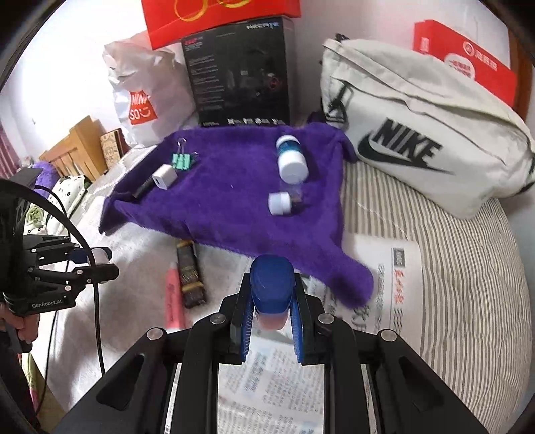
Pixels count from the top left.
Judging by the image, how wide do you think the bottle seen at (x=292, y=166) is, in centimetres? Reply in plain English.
A gripper closing on the bottle seen at (x=292, y=166) needs an opening of about 3.5 centimetres.
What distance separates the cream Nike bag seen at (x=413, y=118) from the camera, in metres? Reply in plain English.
Looking through the camera, the cream Nike bag seen at (x=413, y=118) is about 0.185 metres away.
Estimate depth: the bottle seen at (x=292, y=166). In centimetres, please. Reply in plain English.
From the lens, the bottle seen at (x=292, y=166) is about 24.3 centimetres away.
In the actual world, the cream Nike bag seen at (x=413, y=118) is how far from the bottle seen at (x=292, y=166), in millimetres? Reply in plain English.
The estimated distance from the bottle seen at (x=292, y=166) to the cream Nike bag seen at (x=413, y=118) is 173 millimetres.
